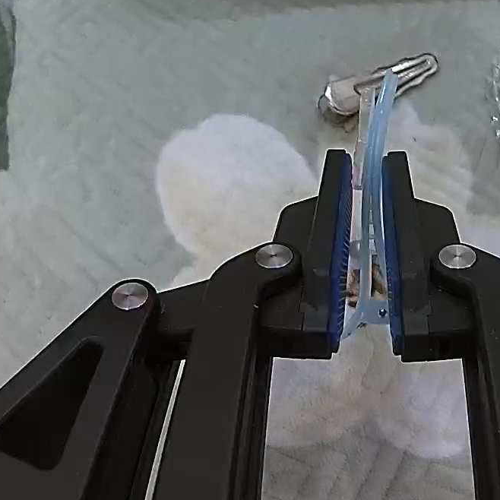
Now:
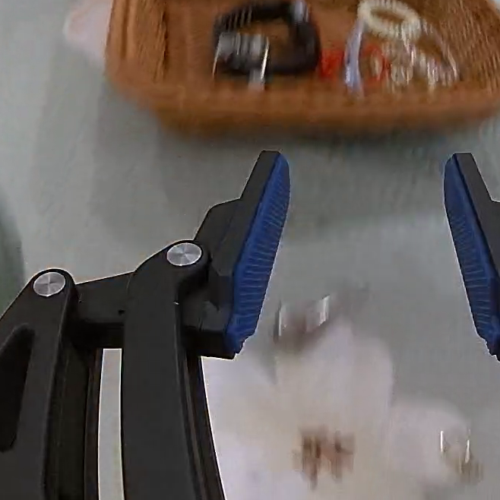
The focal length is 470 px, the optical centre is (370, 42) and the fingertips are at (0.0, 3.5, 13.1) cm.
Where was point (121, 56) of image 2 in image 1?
out of view
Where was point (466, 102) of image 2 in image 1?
out of view
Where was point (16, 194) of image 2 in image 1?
out of view
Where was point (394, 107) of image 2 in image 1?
out of view
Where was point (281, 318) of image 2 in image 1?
[329, 94]
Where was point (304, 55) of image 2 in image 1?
out of view
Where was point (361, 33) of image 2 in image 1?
out of view
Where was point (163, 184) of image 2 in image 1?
out of view
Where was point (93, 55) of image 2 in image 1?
out of view
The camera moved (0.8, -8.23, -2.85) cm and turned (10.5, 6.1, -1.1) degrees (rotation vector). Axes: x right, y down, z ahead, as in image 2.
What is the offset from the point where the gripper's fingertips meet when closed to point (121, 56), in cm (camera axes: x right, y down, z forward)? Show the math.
Same point in image 1: out of view, so can't triangulate
Estimated depth ~ 20.3 cm
Right of the camera ~ -11.9 cm
Down from the camera ~ 0.7 cm
From the fingertips = (right, down, depth) - fingertips = (-11.9, 0.7, 20.3) - (0.0, 3.5, 13.1) = (-11.9, -2.8, 7.2) cm
Would closing now pinch that exact spot? no
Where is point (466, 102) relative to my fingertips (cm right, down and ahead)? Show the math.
Same point in image 1: out of view, so can't triangulate
Estimated depth ~ 26.9 cm
Right of the camera ~ 5.6 cm
Down from the camera ~ 3.6 cm
From the fingertips = (right, down, depth) - fingertips = (5.6, 3.6, 26.9) - (0.0, 3.5, 13.1) = (5.6, 0.1, 13.8) cm
Would closing now pinch that exact spot? no
